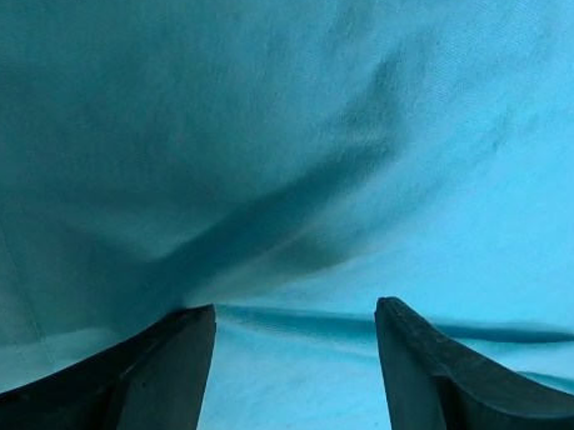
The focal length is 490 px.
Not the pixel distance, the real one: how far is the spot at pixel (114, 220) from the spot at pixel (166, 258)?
About 2.0 cm, straight-line.
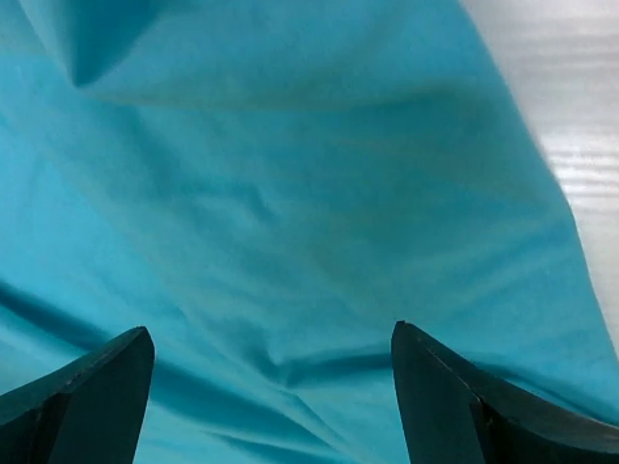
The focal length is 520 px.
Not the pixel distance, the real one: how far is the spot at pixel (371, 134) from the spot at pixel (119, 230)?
About 11.2 cm, straight-line.
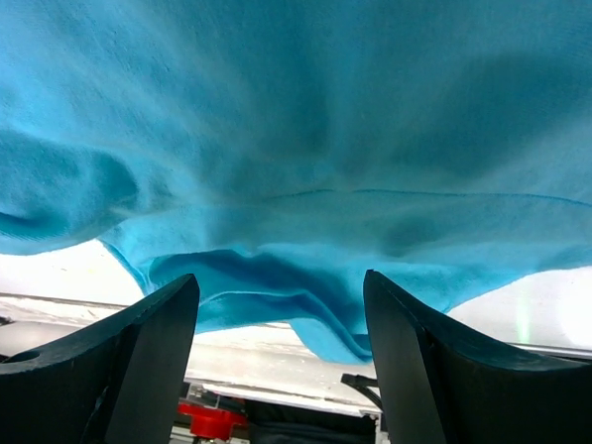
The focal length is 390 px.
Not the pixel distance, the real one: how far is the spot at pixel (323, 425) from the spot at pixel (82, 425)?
About 101.2 cm, straight-line.
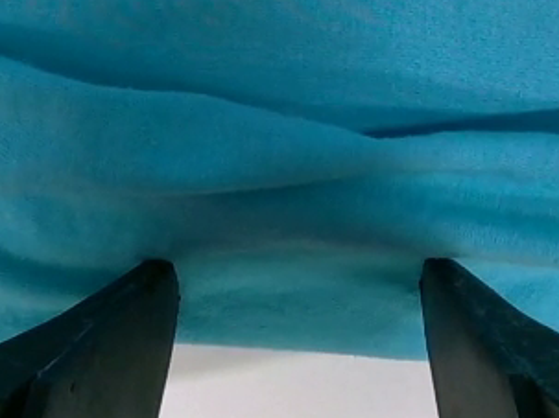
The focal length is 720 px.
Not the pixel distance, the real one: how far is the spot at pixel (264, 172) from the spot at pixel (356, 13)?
About 3.1 cm, straight-line.
